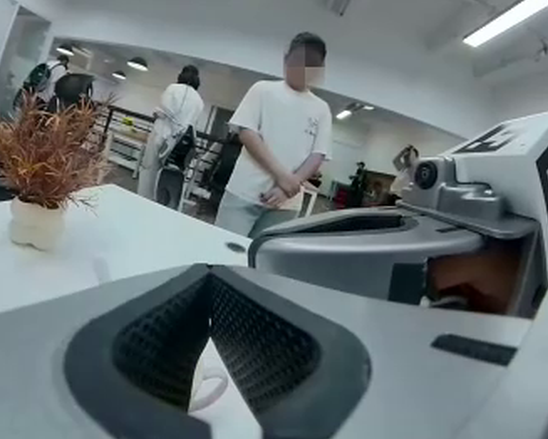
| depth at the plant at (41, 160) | 239 millimeters |
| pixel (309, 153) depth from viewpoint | 1242 millimeters |
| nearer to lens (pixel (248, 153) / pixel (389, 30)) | Pixel (248, 153) |
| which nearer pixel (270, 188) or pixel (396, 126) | Pixel (270, 188) |
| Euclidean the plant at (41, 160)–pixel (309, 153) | 1143 millimeters |
